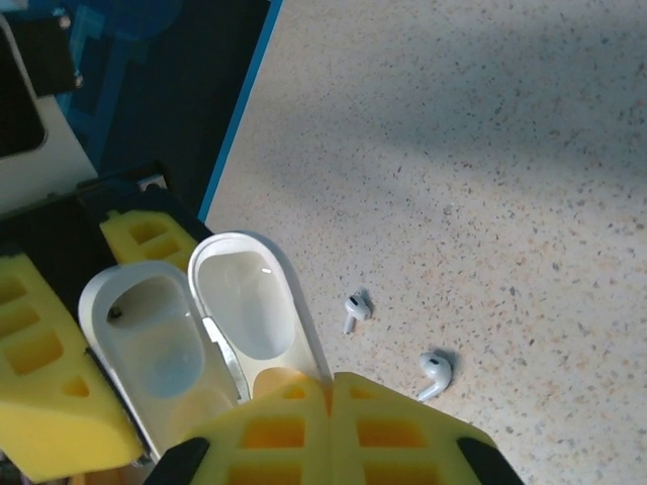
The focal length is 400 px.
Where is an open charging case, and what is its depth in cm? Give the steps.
Location: (153, 327)
Opposite edges: (108, 376), (297, 285)
Size in pixels = sqrt((297 - 108)**2 + (376 - 285)**2) = 210 px
Physical size ~ 4.6 cm
Depth = focal length * physical size / size in pixels = 400 * 4.6 / 210 = 8.8 cm
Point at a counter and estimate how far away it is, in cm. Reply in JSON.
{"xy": [505, 152], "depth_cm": 24.4}
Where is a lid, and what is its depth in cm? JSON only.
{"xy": [248, 304], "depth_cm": 9.0}
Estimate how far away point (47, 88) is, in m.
0.123
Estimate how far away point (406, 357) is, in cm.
27.2
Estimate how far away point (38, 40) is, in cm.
11.6
